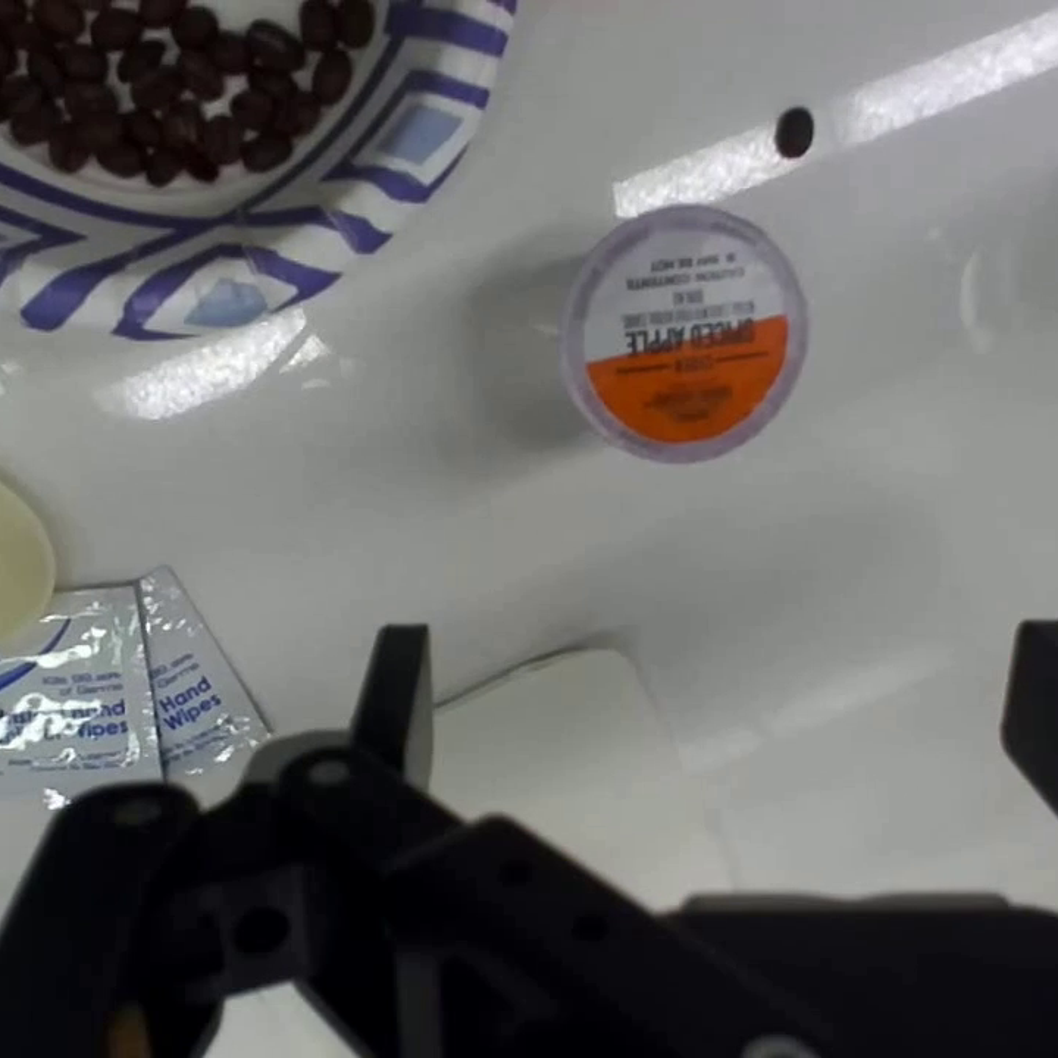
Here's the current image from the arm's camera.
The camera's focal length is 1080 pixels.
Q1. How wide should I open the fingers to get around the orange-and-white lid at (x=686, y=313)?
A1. 4.9 cm

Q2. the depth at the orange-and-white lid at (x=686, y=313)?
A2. 20.9 cm

